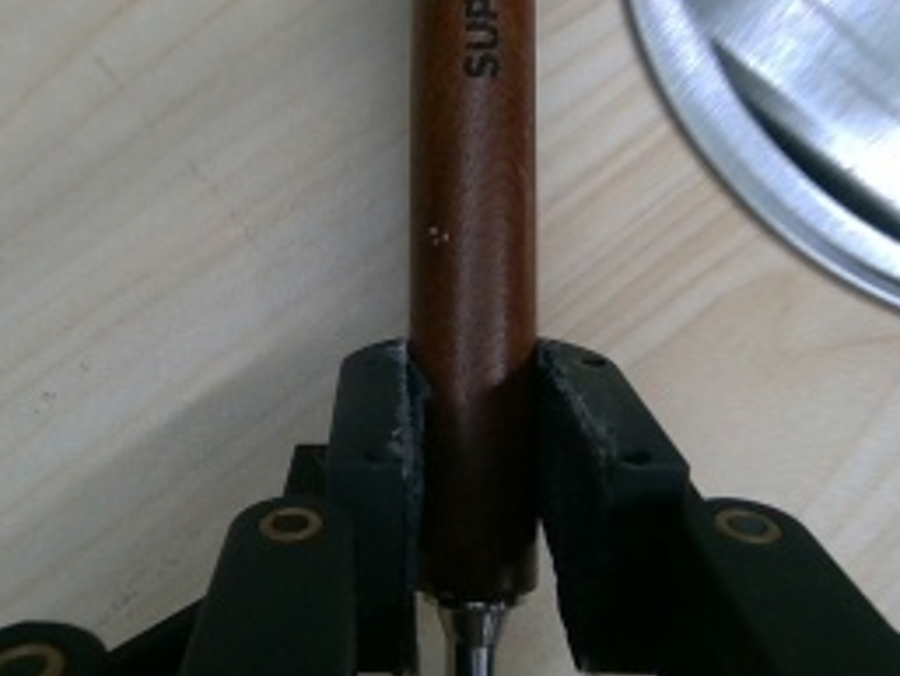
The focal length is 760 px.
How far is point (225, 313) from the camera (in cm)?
12.4
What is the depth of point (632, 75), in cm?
13.5
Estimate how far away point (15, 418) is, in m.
0.12
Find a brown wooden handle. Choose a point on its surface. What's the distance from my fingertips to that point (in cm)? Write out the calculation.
Where the fingertips would meet: at (471, 408), depth: about 11.4 cm
Brown wooden handle: at (450, 201), depth: about 9.3 cm
Forward = object depth - fingertip depth = 9.3 - 11.4 = -2.1 cm
Right of the fingertips: about -0.4 cm
Down from the fingertips: about -2.7 cm
Total distance = sqrt(forward^2 + right^2 + down^2) = sqrt((-2.1)^2 + (-0.4)^2 + (-2.7)^2) = 3.4 cm
